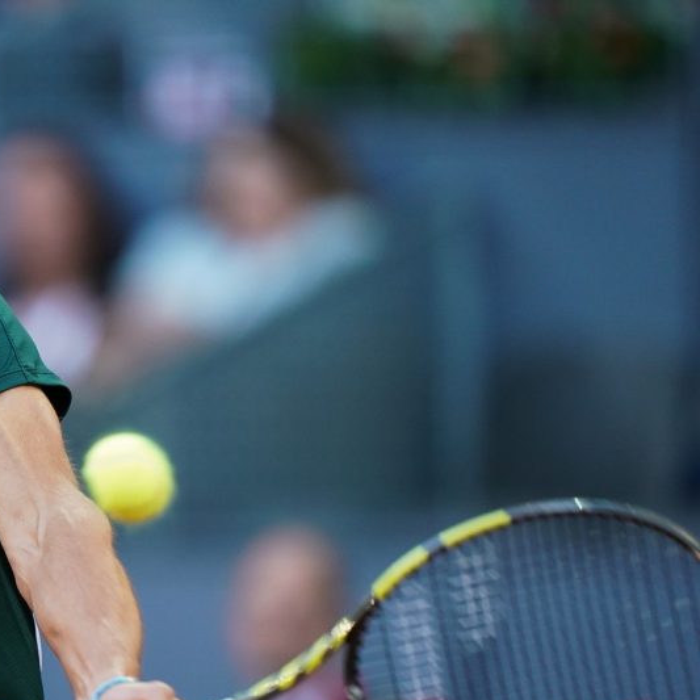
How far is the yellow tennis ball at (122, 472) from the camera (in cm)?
825.0
